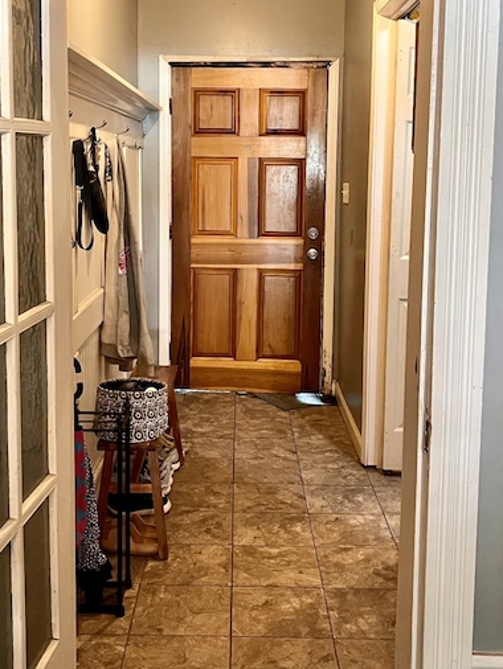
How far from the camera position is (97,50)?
295cm

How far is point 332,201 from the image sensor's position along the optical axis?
4.56 meters

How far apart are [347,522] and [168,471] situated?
0.77 meters

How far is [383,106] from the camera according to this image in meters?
3.29

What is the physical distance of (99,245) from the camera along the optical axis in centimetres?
308

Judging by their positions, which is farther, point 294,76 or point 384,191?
point 294,76

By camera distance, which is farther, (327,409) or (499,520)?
(327,409)

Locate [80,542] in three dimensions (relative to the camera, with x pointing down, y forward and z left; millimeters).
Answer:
(657, 2432, 547)

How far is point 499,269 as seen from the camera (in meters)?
1.75

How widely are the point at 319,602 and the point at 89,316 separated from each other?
132cm

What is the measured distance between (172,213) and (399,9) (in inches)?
78.4

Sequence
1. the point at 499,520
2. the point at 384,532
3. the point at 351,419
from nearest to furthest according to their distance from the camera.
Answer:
the point at 499,520 → the point at 384,532 → the point at 351,419

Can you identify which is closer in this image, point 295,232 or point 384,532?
point 384,532

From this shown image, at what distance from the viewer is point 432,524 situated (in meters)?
1.85

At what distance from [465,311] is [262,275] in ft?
10.2

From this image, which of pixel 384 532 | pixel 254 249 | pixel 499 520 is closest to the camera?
pixel 499 520

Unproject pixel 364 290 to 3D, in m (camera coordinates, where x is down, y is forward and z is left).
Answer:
(-0.22, 3.65, -0.55)

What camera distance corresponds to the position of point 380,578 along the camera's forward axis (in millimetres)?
2700

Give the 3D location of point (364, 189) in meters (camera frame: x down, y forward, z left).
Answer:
(-0.72, 3.63, -0.56)

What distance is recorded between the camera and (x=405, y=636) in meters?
2.02

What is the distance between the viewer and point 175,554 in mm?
2823

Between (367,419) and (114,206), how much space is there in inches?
61.0
